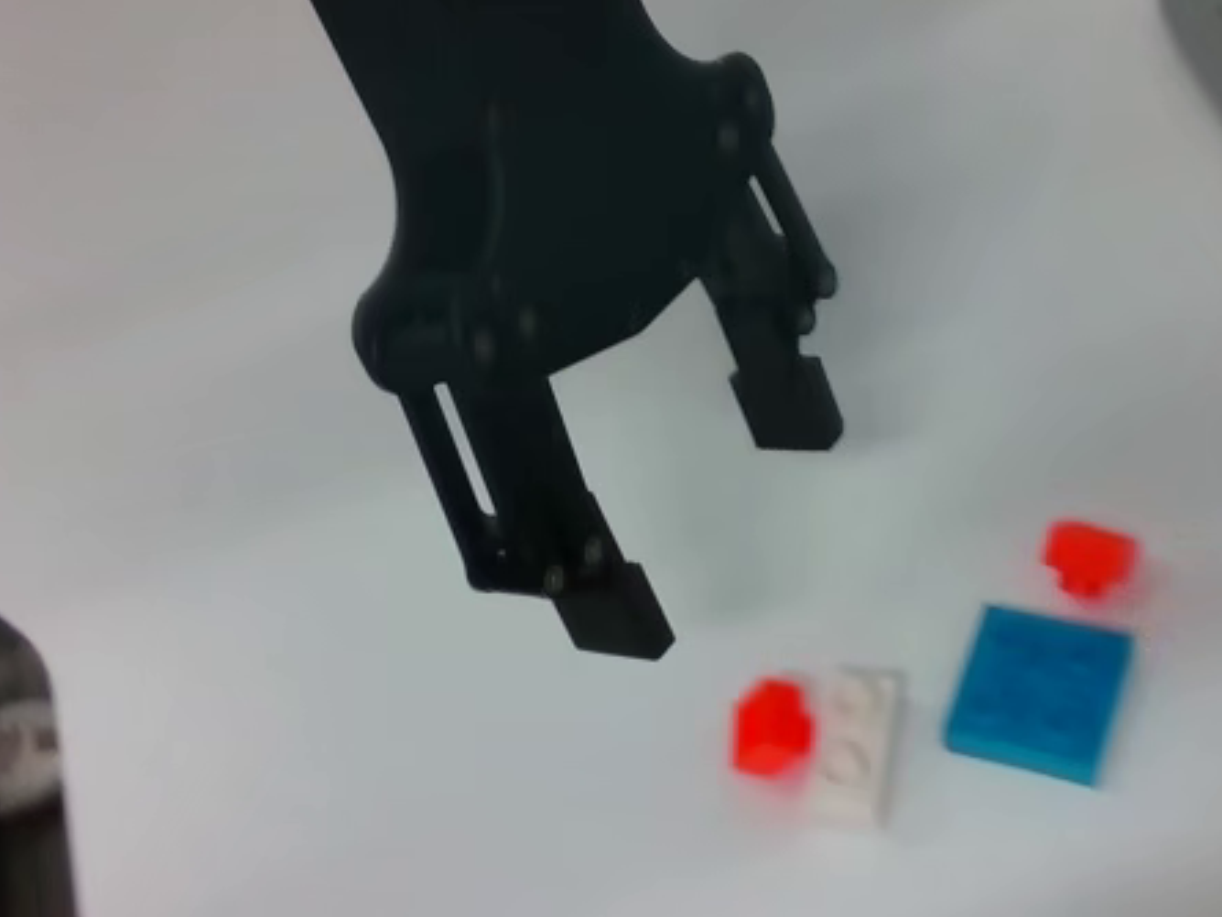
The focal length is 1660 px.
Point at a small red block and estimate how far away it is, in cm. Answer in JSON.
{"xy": [775, 728], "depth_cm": 34.2}
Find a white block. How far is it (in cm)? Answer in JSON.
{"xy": [863, 742], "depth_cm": 34.3}
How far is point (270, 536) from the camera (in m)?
0.42
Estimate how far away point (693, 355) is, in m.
0.41
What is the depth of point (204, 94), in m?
0.52
